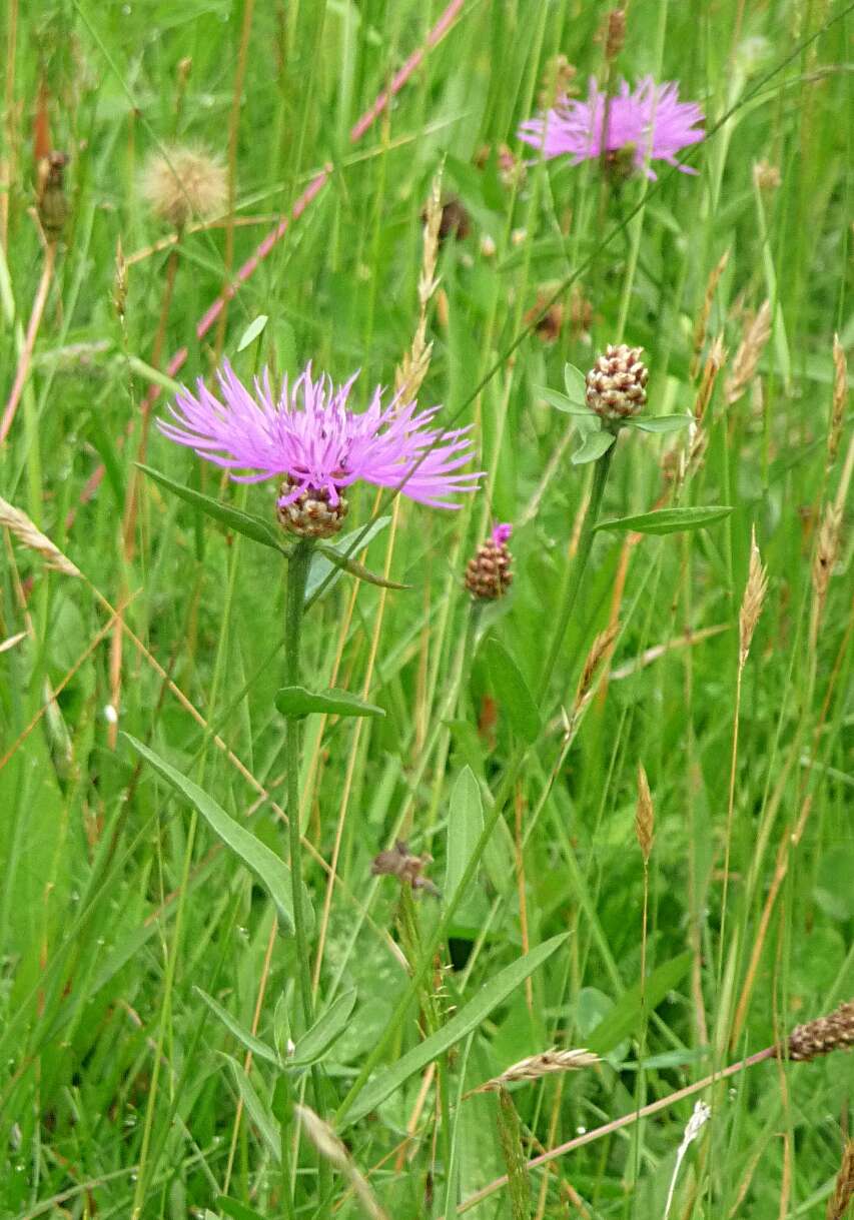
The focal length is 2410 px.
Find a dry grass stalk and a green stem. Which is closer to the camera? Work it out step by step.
Dry grass stalk: pixel (425, 290), depth ≈ 44.9 cm
Green stem: pixel (579, 562), depth ≈ 37.7 cm
Comparison: 37.7 < 44.9
Closer: green stem
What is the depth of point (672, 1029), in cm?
52.2
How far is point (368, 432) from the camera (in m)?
0.40
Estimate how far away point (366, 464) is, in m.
0.40
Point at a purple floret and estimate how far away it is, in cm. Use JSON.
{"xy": [322, 439], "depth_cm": 39.7}
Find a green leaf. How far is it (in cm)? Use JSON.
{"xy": [453, 1030], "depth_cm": 37.7}
